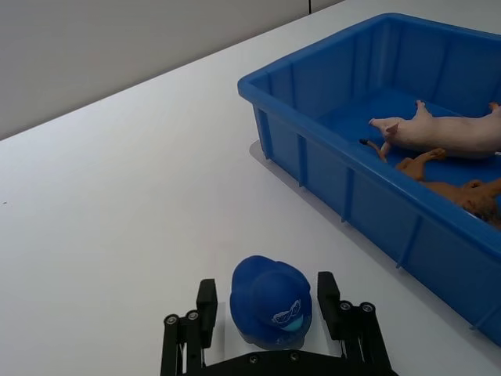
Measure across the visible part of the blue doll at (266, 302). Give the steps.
Real size ≈ 4.4 cm
Edges: (229, 302), (311, 302)
Size in the image = 311 − 229 = 82 px
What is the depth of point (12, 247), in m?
0.234
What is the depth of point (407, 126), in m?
0.233
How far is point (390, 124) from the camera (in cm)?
23.7
